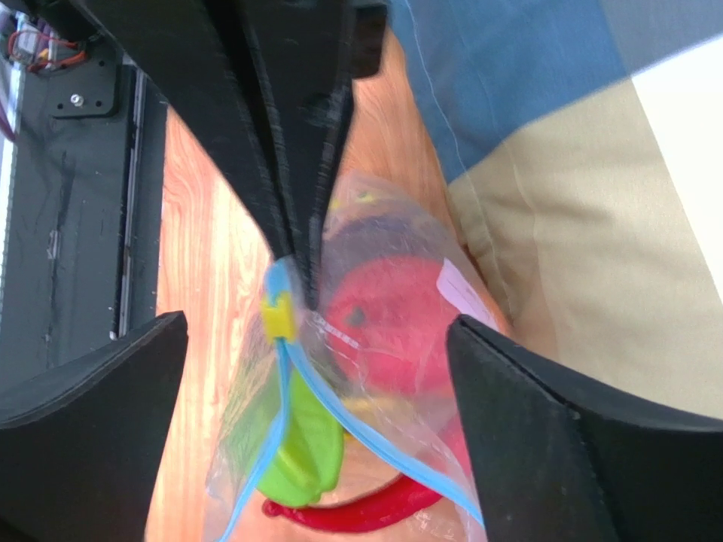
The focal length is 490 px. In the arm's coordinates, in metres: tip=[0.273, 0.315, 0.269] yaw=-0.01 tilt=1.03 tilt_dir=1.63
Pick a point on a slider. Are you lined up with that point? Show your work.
Slider: at (279, 315)
Spot straight below the gripper: (354, 334)
Gap right in the image ≈ -0.013 m
Gap up in the image ≈ 0.004 m
Image right, in the arm's axes = (cos(yaw), sin(yaw)) = (cos(-0.01), sin(-0.01)) = (1.000, -0.010)
Image up, in the arm's axes = (-sin(yaw), cos(yaw)) = (0.010, 1.000)
Move = gap right · image right + gap up · image up = -0.013 · (1.000, -0.010) + 0.004 · (0.010, 1.000) = (-0.013, 0.004) m
Target = tip + move = (0.273, 0.315) + (-0.013, 0.004) = (0.260, 0.319) m
Length of the move = √((-0.013)² + 0.004²) = 0.014 m
Lined up (within 0.02 m)? 0.014 < 0.02, so yes
